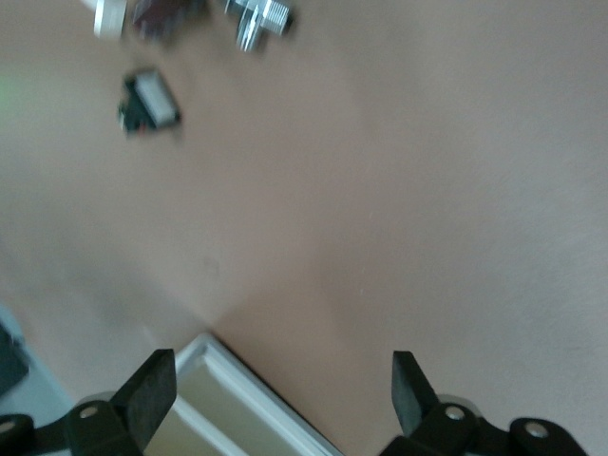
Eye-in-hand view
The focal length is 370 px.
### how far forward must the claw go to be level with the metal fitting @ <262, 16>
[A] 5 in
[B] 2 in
A

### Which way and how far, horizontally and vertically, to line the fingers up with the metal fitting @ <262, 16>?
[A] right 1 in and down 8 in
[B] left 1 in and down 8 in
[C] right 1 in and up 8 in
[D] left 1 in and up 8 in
D

